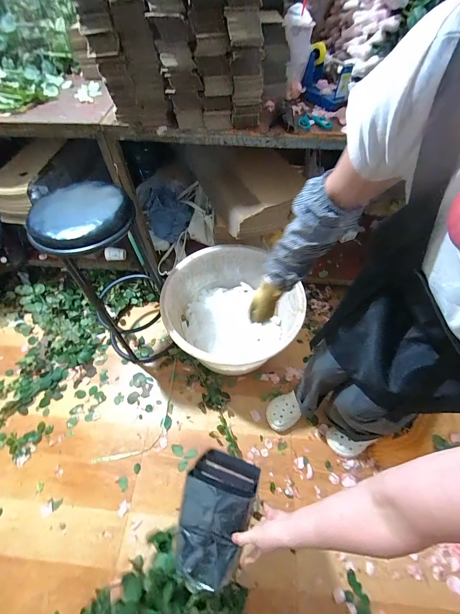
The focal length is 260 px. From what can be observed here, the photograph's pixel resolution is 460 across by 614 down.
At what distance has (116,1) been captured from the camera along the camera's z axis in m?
0.644

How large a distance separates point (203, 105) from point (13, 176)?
886 mm

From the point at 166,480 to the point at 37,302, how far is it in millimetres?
1173

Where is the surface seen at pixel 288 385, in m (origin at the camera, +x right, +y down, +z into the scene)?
(0.274, 0.368, 1.238)

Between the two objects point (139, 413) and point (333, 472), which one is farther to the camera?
point (139, 413)

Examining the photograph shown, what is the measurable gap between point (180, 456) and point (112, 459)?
28.0cm

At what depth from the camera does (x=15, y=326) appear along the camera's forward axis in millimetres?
1418

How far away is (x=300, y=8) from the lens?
82.8 centimetres

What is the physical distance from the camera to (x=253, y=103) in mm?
786

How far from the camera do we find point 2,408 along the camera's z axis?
1.182m

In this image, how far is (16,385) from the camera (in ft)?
3.985

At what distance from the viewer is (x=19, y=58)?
1.010 m

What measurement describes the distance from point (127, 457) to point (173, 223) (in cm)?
111.1

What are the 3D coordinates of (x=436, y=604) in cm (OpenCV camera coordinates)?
(64.9, 93.2, 82.6)

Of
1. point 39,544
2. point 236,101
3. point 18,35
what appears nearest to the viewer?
point 236,101

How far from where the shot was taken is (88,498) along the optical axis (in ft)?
3.306

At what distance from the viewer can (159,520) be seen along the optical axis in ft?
3.164

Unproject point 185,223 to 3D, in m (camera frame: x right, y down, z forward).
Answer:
(-0.242, -0.449, 1.416)

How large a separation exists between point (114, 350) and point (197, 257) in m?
0.653

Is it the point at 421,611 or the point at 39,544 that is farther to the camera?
the point at 39,544

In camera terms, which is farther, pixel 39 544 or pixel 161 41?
pixel 39 544

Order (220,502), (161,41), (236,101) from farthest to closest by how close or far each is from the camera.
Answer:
1. (236,101)
2. (161,41)
3. (220,502)

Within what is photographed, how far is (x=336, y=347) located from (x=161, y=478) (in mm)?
872
